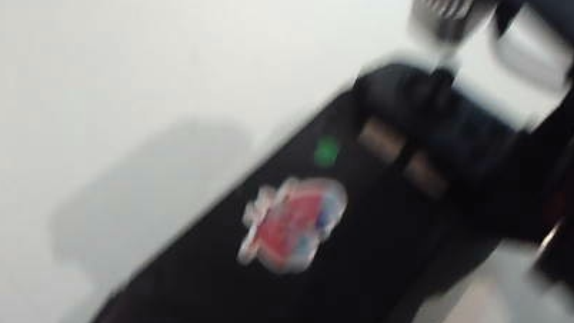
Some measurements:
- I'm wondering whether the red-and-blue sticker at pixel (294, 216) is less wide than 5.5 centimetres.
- yes
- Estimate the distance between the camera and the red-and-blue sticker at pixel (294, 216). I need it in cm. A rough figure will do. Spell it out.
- twenty-seven centimetres
